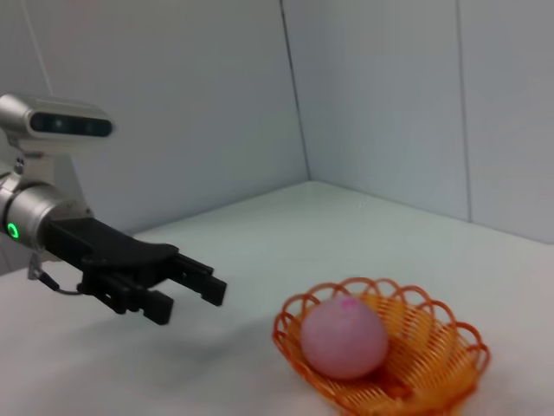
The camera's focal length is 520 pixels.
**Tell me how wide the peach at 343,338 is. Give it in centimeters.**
Approx. 6.4 cm

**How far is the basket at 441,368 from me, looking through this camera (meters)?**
Approx. 0.376 m

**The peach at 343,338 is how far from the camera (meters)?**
Approx. 0.379 m

